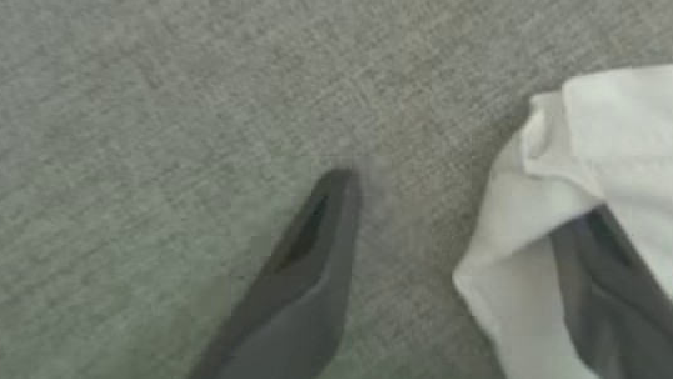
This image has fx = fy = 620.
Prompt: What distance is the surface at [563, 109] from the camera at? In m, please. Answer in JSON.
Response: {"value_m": 0.092}

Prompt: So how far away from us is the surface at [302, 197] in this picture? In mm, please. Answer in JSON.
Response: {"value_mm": 96}

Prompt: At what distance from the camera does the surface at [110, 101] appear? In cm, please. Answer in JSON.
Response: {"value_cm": 10.0}

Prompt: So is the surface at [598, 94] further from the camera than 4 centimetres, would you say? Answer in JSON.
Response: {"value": true}

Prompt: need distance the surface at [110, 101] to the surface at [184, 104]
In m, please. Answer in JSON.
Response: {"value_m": 0.012}

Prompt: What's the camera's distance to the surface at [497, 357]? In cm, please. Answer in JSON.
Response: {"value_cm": 9.2}

